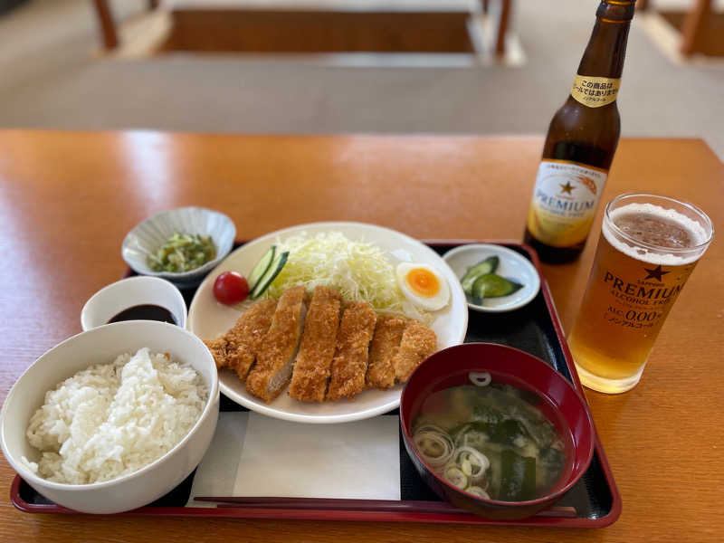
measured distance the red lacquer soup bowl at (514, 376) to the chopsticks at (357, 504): 0.128 m
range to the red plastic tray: 0.423 m
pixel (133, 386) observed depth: 0.423 m
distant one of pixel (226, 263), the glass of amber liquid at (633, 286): Pixel (226, 263)
